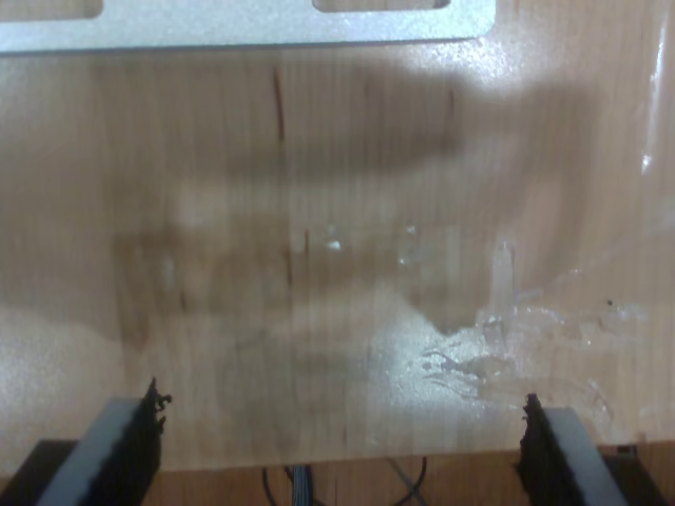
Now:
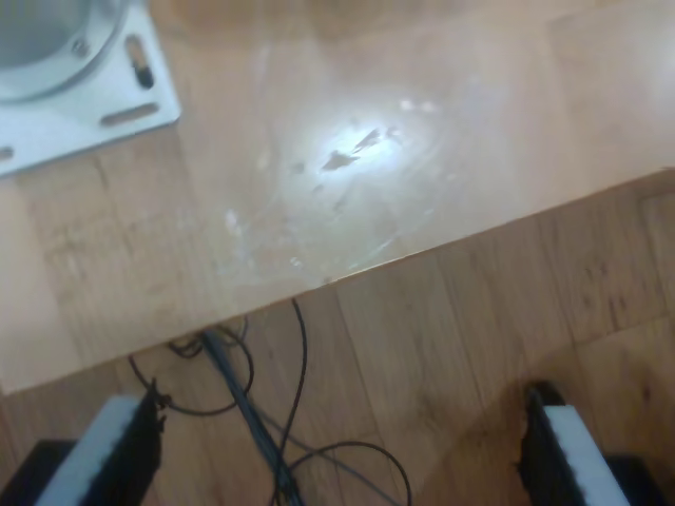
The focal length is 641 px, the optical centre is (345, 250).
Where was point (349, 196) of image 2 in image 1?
out of view
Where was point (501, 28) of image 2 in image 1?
out of view
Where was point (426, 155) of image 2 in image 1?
out of view
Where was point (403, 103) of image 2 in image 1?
out of view
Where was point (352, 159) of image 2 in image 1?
out of view
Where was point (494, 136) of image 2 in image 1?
out of view
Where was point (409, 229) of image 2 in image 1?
out of view
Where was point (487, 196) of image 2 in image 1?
out of view
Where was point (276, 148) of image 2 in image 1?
out of view
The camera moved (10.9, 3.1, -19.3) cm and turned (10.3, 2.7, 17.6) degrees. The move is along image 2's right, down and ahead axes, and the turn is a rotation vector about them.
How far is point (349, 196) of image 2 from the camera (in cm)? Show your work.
Match in image 1: out of view, so can't triangulate
Estimated depth ≈ 36.6 cm
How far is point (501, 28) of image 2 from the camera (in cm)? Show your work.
Match in image 1: out of view, so can't triangulate
Estimated depth ≈ 36.1 cm
